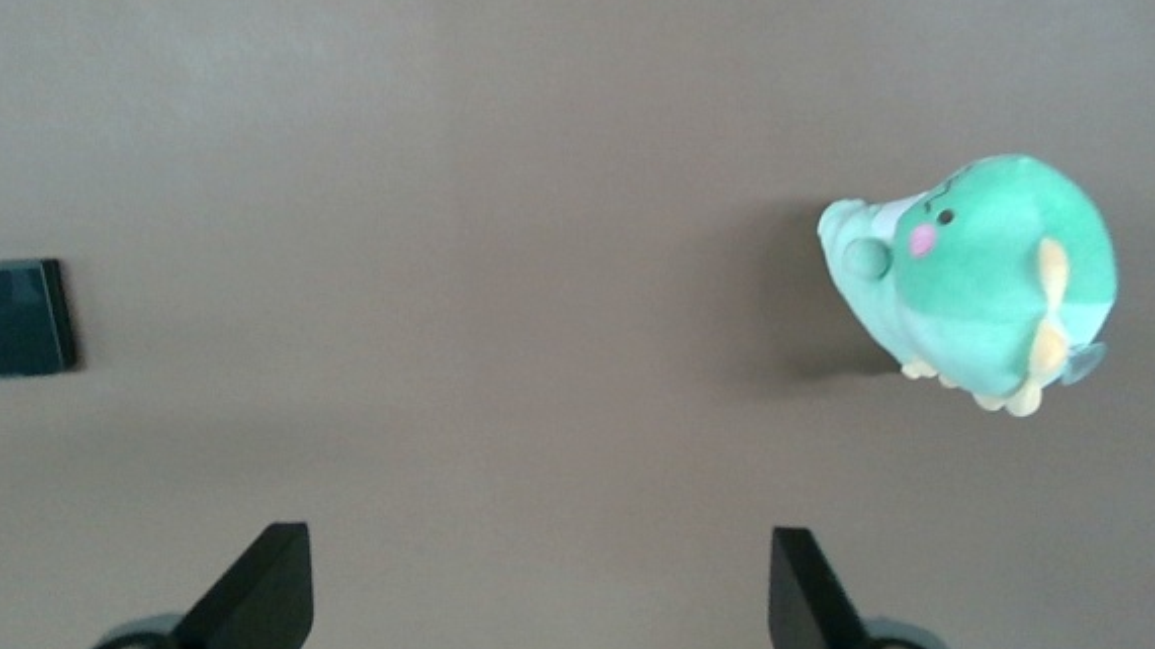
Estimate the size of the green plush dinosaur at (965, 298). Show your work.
Real span ~ 15.7 cm
Edge pixels: (865, 328), (1115, 255)
Span in pixels = sqrt((1115 - 865)**2 + (328 - 255)**2) = 260 px
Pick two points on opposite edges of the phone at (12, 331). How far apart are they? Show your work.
Real span ~ 8.4 cm
Edge pixels: (7, 262), (16, 377)
Span in pixels = sqrt((16 - 7)**2 + (377 - 262)**2) = 115 px
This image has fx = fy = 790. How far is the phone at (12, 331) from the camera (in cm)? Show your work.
Depth = focal length * real span / span in pixels = 790 * 8.4 / 115 = 57.7 cm
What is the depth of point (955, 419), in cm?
57.1
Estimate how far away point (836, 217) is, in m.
0.523
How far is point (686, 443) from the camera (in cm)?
57.7
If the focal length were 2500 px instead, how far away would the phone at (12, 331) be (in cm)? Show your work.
Depth = focal length * real span / span in pixels = 2500 * 8.4 / 115 = 182.6 cm
